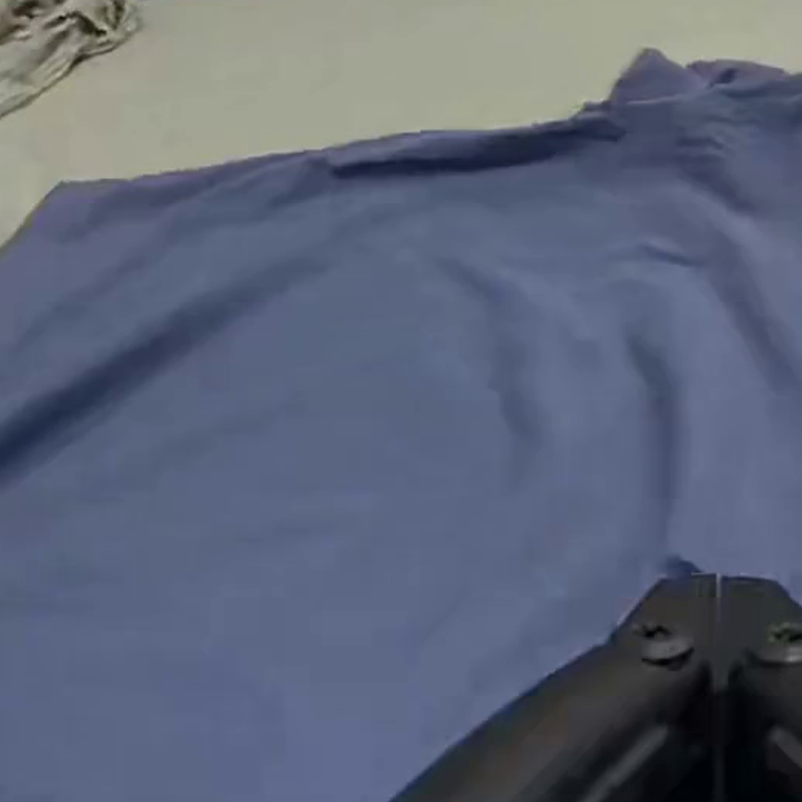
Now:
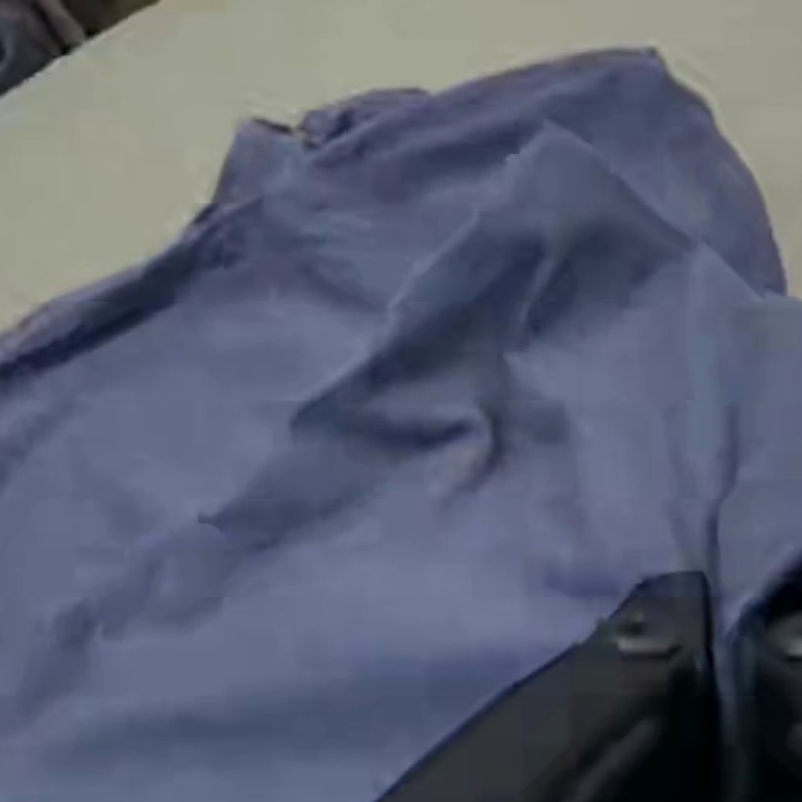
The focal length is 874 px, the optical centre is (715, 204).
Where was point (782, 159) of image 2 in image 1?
out of view
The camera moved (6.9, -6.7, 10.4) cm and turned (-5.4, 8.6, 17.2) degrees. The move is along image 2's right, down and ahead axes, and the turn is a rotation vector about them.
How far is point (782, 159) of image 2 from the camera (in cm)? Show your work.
In image 1: out of view, so can't triangulate
Estimated depth: about 29.0 cm
